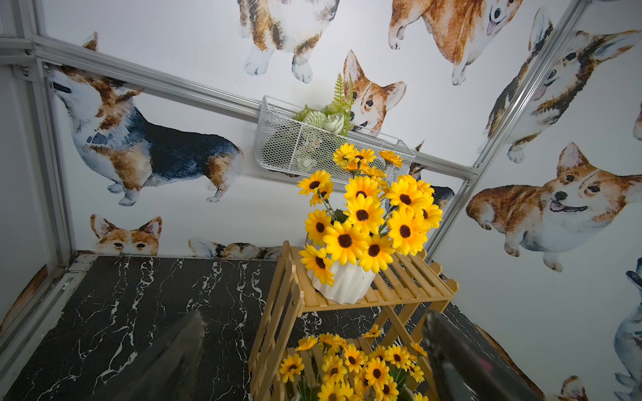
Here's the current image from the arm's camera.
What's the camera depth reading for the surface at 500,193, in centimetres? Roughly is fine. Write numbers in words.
Seventy-eight centimetres
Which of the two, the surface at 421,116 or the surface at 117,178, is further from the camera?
The surface at 421,116
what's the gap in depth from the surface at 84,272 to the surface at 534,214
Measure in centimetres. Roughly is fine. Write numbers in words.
Twenty centimetres
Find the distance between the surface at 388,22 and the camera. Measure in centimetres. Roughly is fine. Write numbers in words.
Fifty-four centimetres
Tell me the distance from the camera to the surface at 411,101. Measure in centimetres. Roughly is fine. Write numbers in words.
Sixty-five centimetres
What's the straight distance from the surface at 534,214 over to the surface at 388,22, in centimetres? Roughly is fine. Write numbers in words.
Sixty-nine centimetres
